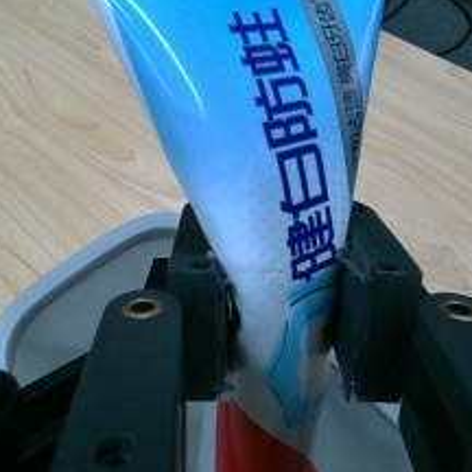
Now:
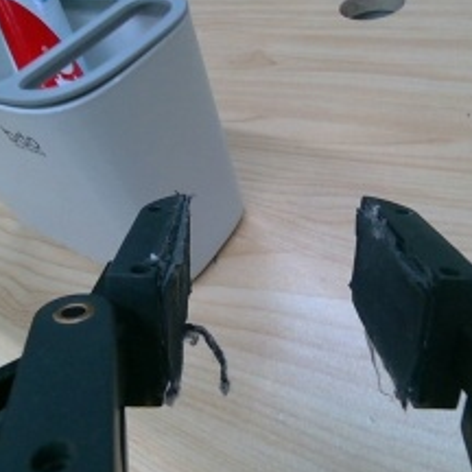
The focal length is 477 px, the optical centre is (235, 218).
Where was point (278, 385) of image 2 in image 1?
out of view
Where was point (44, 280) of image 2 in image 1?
out of view
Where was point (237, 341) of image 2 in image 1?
out of view
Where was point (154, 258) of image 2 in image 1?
on the gripper
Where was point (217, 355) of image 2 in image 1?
out of view
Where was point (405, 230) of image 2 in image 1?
on the gripper
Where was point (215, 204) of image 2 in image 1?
out of view
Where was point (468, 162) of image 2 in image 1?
out of view
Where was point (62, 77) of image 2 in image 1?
out of view
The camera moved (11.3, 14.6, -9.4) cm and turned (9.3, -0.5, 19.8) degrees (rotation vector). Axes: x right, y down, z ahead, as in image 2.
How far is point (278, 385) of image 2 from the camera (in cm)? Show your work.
Same point in image 1: out of view, so can't triangulate
Depth by eye ≈ 18.8 cm
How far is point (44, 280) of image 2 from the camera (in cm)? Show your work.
Same point in image 1: out of view, so can't triangulate
Depth by eye ≈ 25.6 cm
